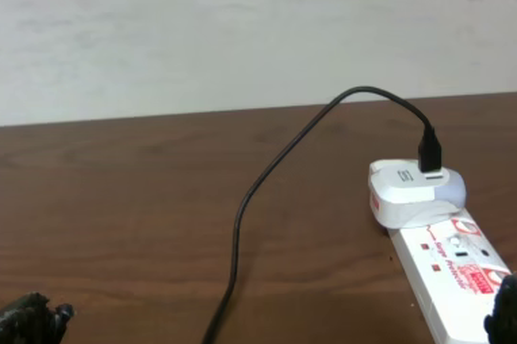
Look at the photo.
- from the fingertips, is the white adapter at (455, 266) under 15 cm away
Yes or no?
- no
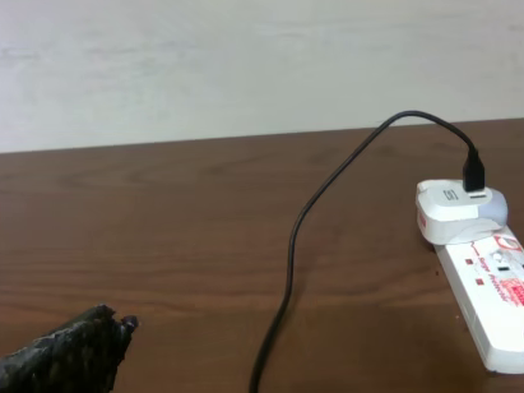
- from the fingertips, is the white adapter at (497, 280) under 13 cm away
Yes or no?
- no
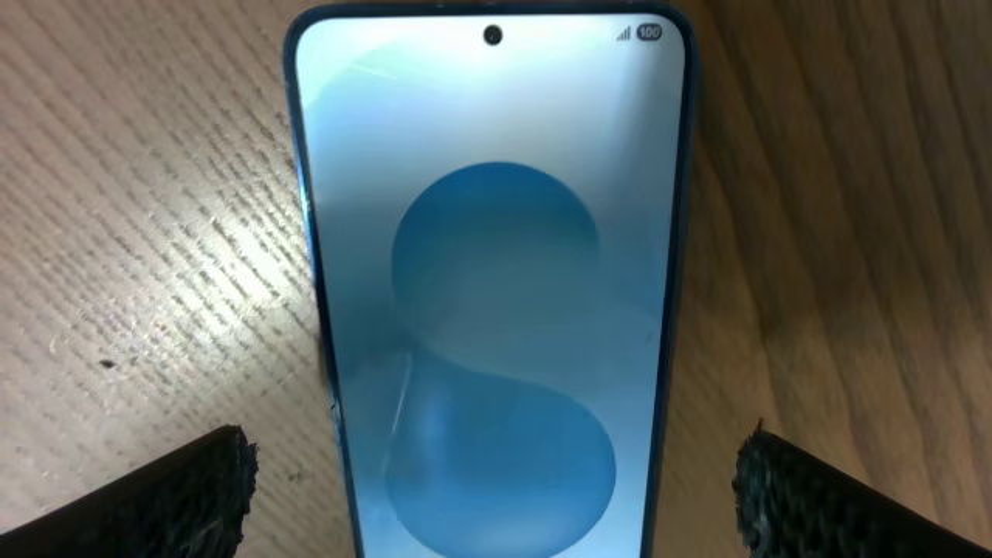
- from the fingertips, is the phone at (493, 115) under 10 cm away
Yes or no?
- yes
